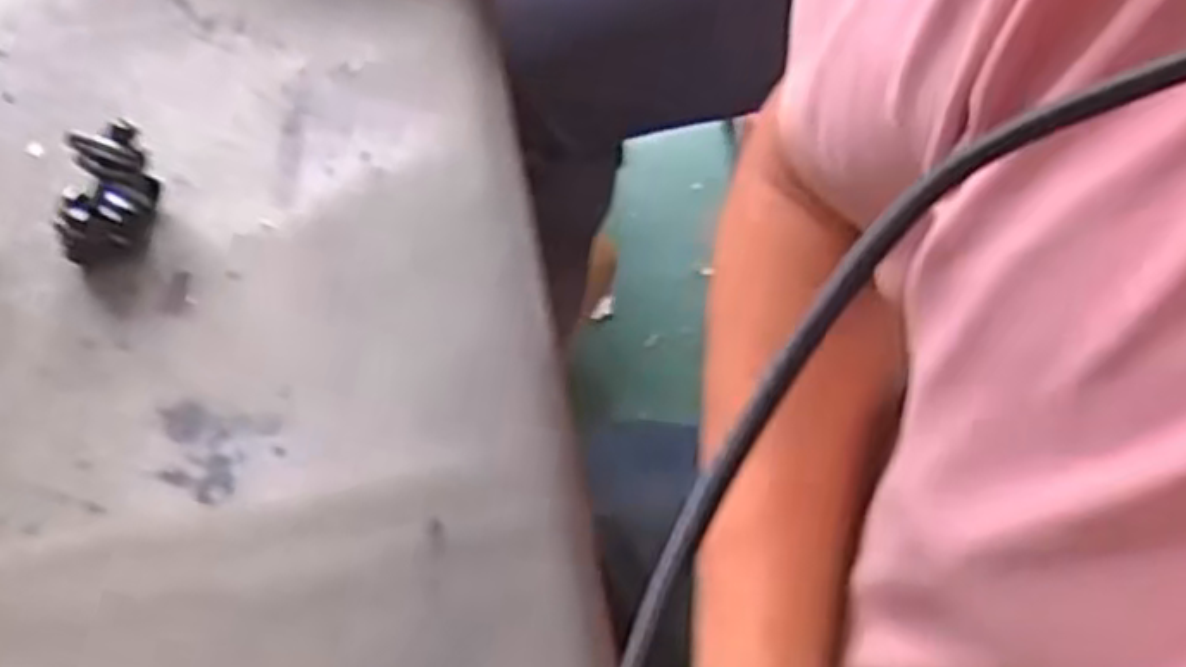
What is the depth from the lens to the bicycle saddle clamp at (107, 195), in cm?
57.4
